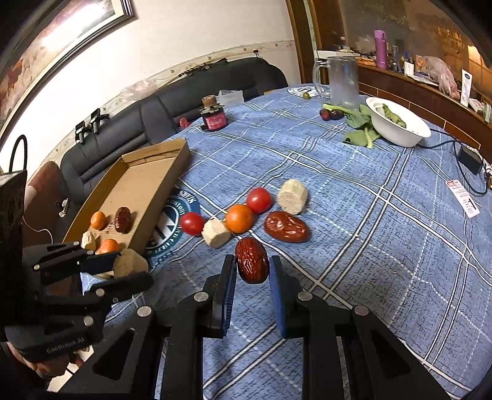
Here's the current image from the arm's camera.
If depth is the z coordinate along the optical axis, pointing away from the lens, is the depth of the red date lower than that of the tangerine at 239,218?
[A] no [B] yes
=> B
First claim: the red date is closer to the camera than the tangerine at 239,218. Second claim: the tangerine at 239,218 is closer to the camera than the red date. Which should be rejected, the first claim or the second claim?
[A] the first claim [B] the second claim
=> B
